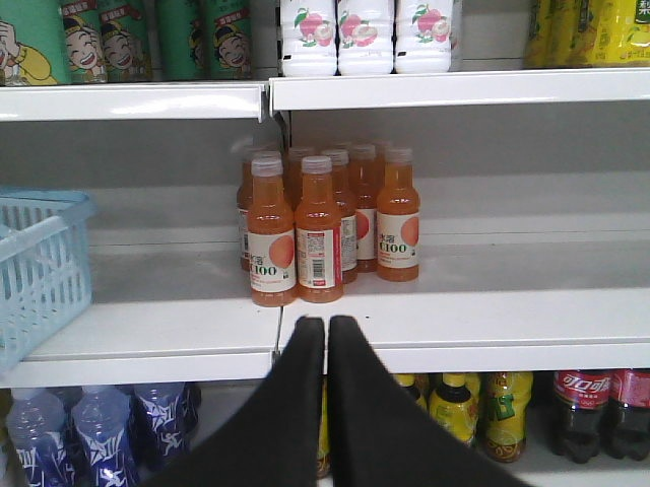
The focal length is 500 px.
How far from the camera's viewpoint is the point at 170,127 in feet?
2.743

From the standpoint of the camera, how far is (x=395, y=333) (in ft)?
1.976

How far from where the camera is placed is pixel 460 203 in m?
0.881

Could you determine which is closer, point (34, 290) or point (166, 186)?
point (34, 290)

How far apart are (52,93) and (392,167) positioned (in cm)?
42.7

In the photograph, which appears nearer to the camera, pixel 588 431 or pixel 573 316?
pixel 573 316

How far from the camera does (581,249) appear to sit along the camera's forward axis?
2.825 feet

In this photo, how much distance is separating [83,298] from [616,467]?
0.821 metres

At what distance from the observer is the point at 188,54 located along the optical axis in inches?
29.47

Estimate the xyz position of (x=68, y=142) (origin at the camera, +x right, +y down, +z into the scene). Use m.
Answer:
(-0.420, -0.143, 0.841)

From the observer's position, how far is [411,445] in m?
0.068

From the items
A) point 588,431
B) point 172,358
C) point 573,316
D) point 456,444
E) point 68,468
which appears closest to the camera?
point 456,444

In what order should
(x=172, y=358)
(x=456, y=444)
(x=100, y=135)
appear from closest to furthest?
(x=456, y=444) < (x=172, y=358) < (x=100, y=135)

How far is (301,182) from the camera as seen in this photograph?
0.703 meters

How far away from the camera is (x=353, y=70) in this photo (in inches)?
22.20

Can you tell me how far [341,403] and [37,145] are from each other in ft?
2.982

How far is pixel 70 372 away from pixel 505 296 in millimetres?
550

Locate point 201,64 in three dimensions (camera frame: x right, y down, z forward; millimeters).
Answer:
(-181, -247, 758)

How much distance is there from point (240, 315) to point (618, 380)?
56.7 cm

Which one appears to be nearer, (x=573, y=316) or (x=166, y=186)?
(x=573, y=316)

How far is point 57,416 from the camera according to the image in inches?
27.01

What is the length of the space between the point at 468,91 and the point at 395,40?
0.136 metres

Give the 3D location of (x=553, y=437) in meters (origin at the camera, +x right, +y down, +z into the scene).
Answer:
(0.367, 0.334, 0.807)
